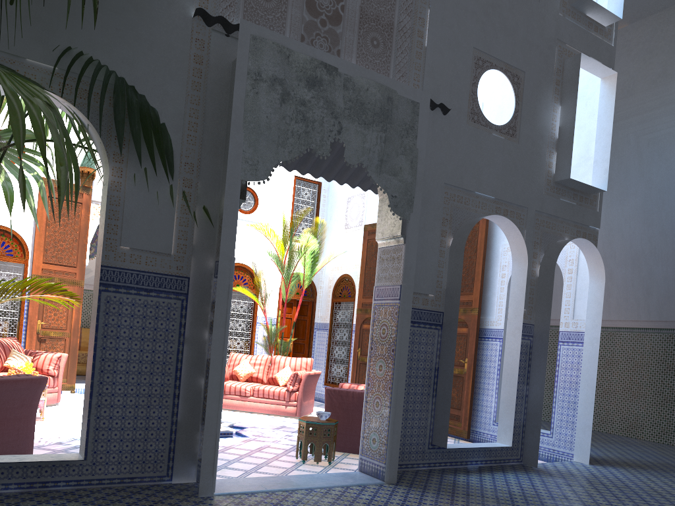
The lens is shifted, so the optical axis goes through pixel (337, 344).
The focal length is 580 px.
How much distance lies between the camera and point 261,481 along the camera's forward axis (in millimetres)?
3248

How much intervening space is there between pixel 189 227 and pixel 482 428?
3918 mm

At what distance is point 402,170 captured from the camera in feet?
11.3

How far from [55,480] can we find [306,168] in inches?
104

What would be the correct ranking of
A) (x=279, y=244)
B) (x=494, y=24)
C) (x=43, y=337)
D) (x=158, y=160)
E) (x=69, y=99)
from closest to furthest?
(x=69, y=99)
(x=158, y=160)
(x=494, y=24)
(x=43, y=337)
(x=279, y=244)

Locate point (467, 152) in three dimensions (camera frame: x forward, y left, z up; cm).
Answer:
(409, -92, 136)

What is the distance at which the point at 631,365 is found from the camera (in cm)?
699

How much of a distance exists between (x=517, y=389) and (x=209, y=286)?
2.58m

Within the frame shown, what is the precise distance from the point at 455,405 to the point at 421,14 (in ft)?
12.2

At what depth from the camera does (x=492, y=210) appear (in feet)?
14.0

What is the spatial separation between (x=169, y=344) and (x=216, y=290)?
43cm

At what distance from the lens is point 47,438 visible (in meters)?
4.39

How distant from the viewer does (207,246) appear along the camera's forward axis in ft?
10.3

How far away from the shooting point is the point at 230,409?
7008 mm

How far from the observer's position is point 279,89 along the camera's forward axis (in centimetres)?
299

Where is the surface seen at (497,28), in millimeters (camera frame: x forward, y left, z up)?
(4188, -1159, 2294)

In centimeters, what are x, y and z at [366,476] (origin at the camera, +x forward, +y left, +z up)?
(363, -18, -83)

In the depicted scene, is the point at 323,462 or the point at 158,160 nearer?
the point at 158,160

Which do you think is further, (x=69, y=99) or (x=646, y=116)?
(x=646, y=116)

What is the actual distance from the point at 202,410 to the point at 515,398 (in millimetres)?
2345

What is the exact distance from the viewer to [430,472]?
155 inches

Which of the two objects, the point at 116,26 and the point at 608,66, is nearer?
the point at 116,26

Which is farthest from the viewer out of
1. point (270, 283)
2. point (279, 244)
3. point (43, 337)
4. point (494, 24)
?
point (270, 283)
